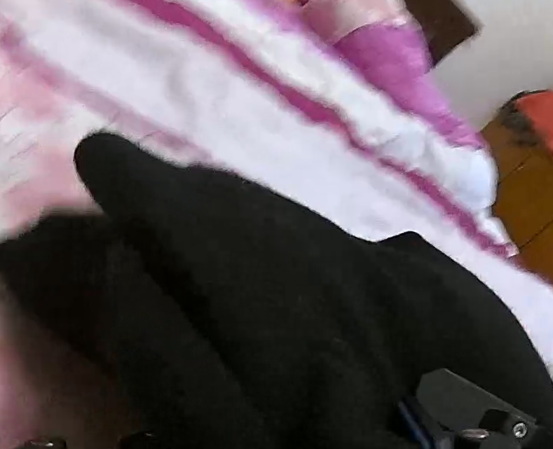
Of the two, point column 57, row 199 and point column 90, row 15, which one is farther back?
point column 90, row 15
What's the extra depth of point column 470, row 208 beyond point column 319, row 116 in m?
0.37
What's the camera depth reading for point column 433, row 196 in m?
0.78
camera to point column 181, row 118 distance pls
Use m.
0.39
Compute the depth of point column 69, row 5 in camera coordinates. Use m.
0.38
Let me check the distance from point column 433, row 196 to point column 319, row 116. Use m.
0.23
